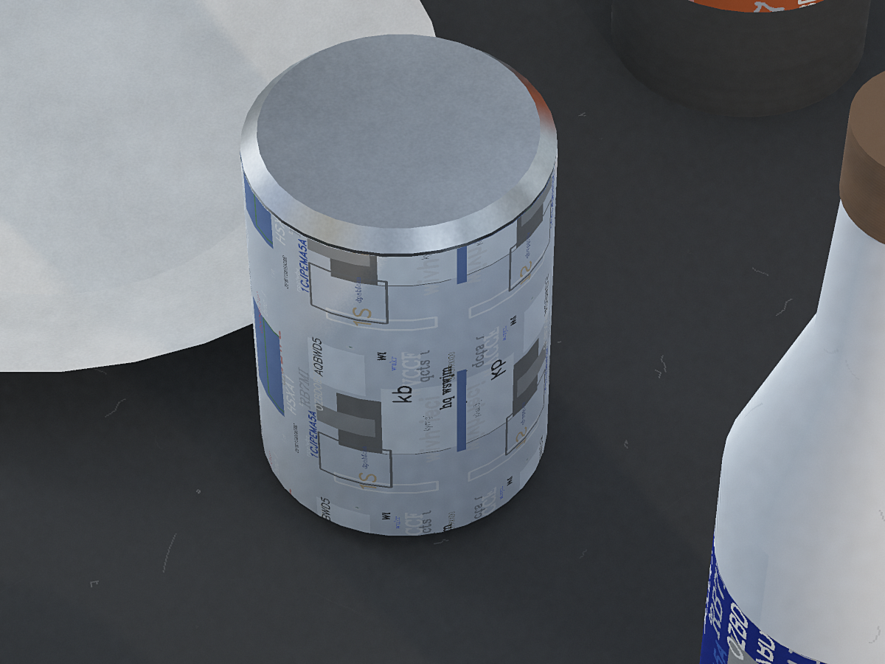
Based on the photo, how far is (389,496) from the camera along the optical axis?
27.20 inches

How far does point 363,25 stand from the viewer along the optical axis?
81.6 cm

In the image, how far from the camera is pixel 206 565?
2.304ft

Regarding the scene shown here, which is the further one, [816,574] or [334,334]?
[334,334]

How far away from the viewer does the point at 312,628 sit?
27.11 inches

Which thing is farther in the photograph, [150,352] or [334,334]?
[150,352]

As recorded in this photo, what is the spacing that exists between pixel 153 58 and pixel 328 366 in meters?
0.195

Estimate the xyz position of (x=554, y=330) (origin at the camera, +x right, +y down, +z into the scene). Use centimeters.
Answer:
(3.0, -0.1, 75.7)

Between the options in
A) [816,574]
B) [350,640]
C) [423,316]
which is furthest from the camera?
[350,640]

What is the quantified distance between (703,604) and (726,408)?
0.214ft

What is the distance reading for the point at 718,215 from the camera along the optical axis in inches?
30.95

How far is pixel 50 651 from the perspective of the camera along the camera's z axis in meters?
0.684

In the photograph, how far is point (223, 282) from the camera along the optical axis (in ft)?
2.473

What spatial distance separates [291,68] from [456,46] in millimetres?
40

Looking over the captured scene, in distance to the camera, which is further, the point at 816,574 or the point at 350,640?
the point at 350,640

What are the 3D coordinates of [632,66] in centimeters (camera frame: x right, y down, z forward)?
(5.6, -7.8, 82.4)

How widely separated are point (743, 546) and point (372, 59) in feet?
0.601

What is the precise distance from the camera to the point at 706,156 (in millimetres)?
803

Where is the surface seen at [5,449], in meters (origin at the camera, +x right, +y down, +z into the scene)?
(-0.114, 0.031, 0.728)

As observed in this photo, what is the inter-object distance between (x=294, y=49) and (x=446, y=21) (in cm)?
5.0

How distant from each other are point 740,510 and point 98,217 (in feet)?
0.976

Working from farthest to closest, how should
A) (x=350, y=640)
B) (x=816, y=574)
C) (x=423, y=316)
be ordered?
(x=350, y=640) > (x=423, y=316) > (x=816, y=574)

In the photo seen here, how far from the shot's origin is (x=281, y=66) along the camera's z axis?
2.691 ft
